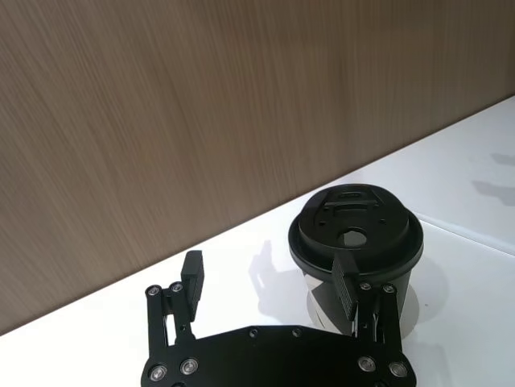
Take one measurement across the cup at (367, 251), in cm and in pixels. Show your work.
Physical span ≈ 7.7 cm
Edges: (303, 271), (422, 235)
Span in pixels = √((422 - 303)² + (271 - 235)²) = 124 px
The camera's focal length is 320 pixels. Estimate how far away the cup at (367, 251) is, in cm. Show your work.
Distance = focal length × physical span / span in pixels = 320 × 7.7 / 124 = 19.9 cm
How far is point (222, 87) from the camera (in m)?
0.323
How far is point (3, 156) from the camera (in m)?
0.272
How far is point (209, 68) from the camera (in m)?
0.310
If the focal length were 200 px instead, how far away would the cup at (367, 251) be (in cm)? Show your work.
Distance = focal length × physical span / span in pixels = 200 × 7.7 / 124 = 12.4 cm
